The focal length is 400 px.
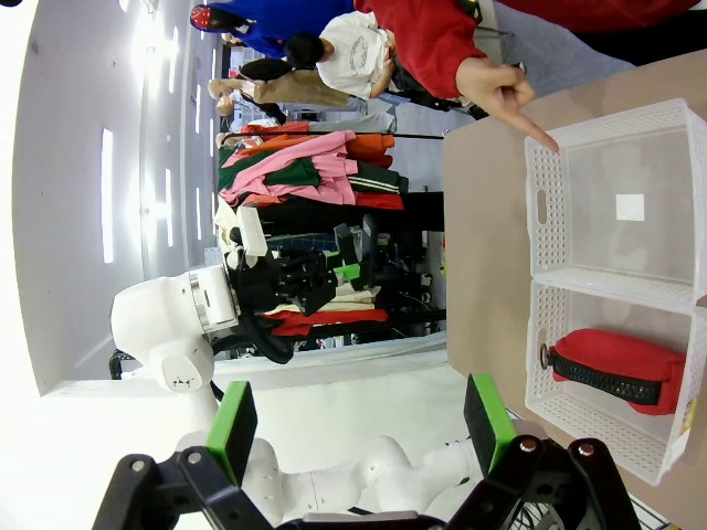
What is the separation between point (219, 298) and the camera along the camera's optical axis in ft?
1.559

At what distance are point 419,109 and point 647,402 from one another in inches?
116.89

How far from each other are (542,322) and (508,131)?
14.20 inches

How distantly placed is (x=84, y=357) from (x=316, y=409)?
1.864 m

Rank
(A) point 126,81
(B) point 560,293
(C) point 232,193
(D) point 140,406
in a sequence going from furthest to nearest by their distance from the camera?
1. (A) point 126,81
2. (C) point 232,193
3. (D) point 140,406
4. (B) point 560,293

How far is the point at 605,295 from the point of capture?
0.424m

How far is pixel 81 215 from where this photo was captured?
8.132ft

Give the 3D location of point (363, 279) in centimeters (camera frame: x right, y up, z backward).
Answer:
(1.4, -1.3, -58.9)

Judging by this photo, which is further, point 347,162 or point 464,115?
point 464,115

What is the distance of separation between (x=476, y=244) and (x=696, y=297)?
1.866 ft

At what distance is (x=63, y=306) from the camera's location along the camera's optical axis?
2185mm

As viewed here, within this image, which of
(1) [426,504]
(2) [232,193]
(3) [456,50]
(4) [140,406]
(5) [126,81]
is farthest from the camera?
(5) [126,81]

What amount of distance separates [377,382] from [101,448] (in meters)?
1.329

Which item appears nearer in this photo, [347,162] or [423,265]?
[347,162]

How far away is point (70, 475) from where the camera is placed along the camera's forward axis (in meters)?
1.233

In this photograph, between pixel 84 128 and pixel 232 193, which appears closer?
pixel 232 193

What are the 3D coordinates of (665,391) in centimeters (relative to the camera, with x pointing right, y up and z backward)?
(33.9, -13.1, -32.9)

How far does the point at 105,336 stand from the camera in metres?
2.722

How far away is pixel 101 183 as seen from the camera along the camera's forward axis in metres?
2.794

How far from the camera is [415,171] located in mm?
3200

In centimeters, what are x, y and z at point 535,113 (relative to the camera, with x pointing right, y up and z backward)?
(30.9, 27.1, -60.4)

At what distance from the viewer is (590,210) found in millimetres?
516

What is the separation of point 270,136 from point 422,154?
4.684 feet
